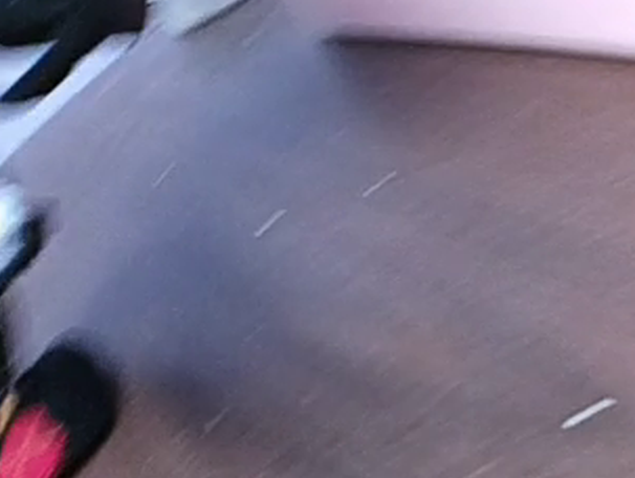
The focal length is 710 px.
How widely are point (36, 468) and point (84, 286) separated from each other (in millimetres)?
122

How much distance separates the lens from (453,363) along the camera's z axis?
0.173 metres

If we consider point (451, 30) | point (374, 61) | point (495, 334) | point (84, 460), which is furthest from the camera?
point (374, 61)

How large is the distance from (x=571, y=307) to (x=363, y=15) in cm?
22.7

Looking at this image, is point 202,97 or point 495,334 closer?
point 495,334

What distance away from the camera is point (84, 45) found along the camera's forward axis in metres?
0.212

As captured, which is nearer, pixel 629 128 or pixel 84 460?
pixel 629 128

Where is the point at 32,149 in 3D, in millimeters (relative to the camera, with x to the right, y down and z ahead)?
(-268, -83, 630)

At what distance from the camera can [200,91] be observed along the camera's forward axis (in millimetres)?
455

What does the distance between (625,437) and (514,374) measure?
1.35 inches

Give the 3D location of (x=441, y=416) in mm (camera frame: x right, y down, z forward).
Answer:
(29, 42, 163)

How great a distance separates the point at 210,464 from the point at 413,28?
0.219m

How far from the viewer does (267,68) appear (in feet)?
1.358

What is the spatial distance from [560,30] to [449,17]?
0.061m

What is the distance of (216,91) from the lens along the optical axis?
0.435m

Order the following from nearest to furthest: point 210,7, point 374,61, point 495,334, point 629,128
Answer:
point 495,334 → point 629,128 → point 374,61 → point 210,7

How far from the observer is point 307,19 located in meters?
0.446

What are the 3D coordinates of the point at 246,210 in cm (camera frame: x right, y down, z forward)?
(-2.9, -1.2, 29.3)

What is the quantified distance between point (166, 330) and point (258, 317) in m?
0.047

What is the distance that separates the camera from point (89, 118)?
58.1 cm

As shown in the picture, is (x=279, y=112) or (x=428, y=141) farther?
(x=279, y=112)

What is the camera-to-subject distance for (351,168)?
0.272 meters

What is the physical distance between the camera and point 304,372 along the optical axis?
202 mm
